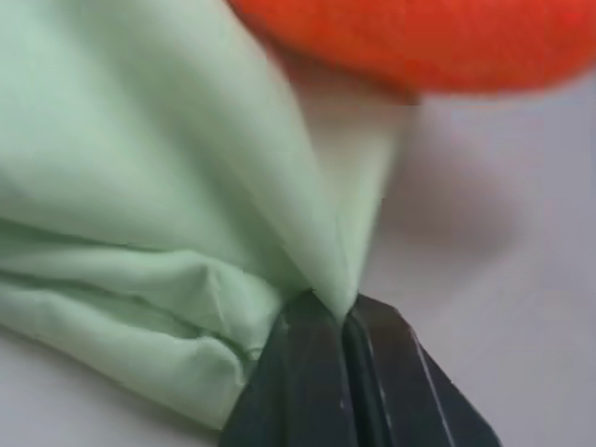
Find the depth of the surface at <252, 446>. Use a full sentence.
The surface at <252, 446> lies at roughly 0.061m from the camera.
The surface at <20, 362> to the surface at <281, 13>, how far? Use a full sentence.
Measured point to point, the surface at <20, 362> and the surface at <281, 13> are 0.072m apart.
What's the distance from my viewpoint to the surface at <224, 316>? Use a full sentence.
The photo places the surface at <224, 316> at a depth of 0.083m.
